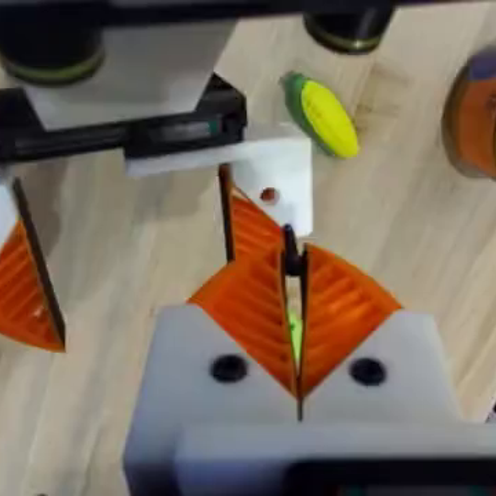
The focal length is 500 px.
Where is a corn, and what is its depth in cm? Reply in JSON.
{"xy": [320, 116], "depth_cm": 40.5}
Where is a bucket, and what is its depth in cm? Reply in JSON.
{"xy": [484, 95], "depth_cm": 43.1}
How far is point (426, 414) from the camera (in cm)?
13.1
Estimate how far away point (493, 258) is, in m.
0.594
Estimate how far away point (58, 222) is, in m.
0.391
